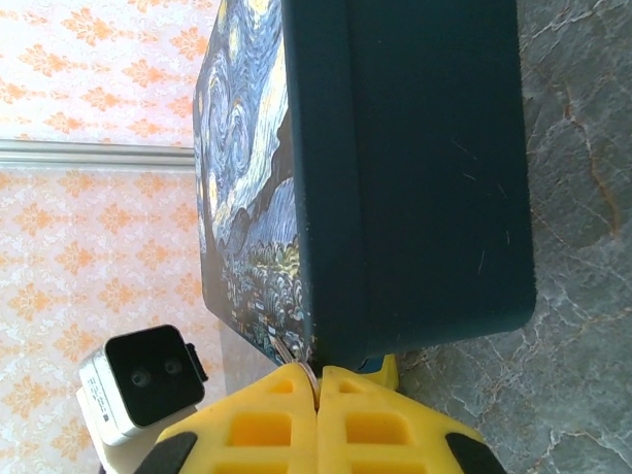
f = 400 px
Between point (126, 358) and point (585, 336), what's closest to the camera?
point (585, 336)
Q: distance between point (585, 336) and point (571, 102)? Roughly is fine.
approx. 6 centimeters
distance camera point (225, 131)
Roughly is fine.
approx. 16 centimeters
